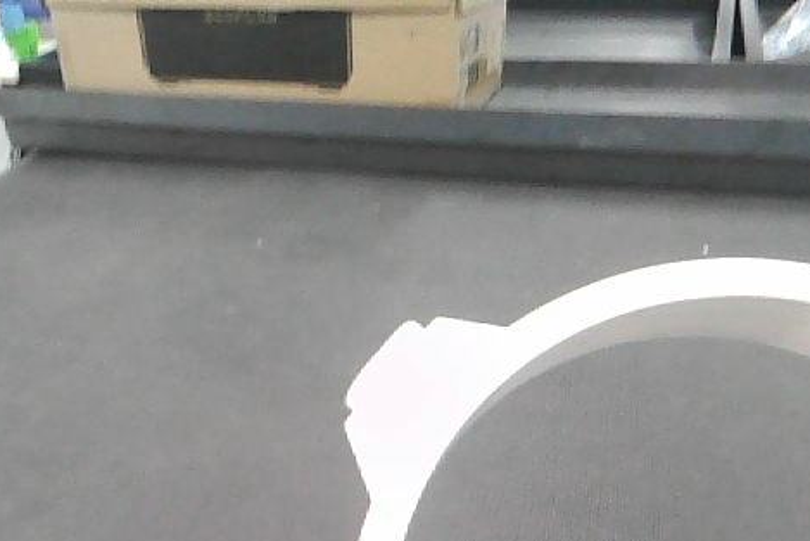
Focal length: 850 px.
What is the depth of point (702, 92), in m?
1.024
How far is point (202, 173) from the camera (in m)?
0.971
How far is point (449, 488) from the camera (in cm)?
53.7
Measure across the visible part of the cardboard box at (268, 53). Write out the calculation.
Physical size ≈ 50.4 cm
Endpoints: (61, 53), (501, 53)
Size in pixels = 501 − 61 = 440 px
